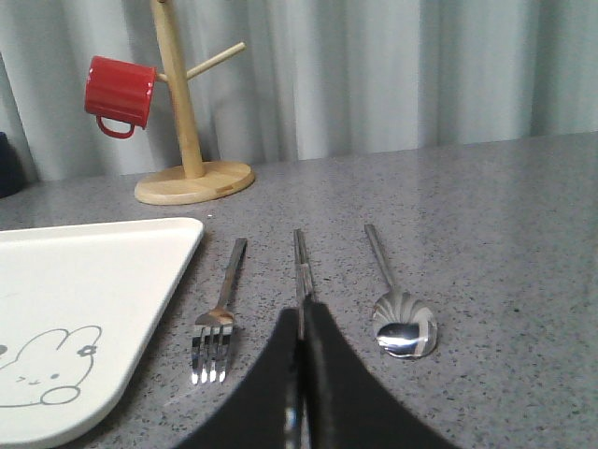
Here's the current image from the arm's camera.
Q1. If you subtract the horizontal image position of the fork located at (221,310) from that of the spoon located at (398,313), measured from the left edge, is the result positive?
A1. Yes

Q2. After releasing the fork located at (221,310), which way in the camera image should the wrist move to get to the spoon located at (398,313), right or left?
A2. Right

